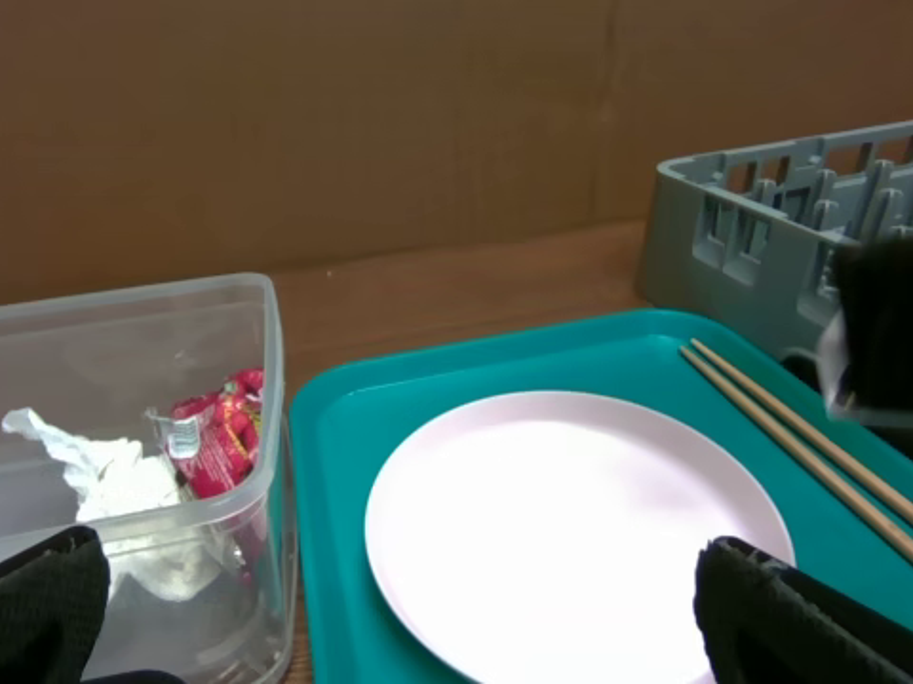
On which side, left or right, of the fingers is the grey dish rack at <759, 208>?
right

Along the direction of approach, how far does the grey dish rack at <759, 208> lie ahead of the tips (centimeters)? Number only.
31.5

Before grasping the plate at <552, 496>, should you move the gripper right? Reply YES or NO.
YES

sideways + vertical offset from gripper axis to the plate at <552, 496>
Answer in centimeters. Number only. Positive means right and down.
(7.5, 13.4)

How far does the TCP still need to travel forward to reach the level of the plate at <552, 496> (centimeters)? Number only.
17.5

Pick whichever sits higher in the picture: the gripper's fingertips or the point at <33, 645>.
the gripper's fingertips

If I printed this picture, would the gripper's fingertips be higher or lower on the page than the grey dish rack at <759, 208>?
lower

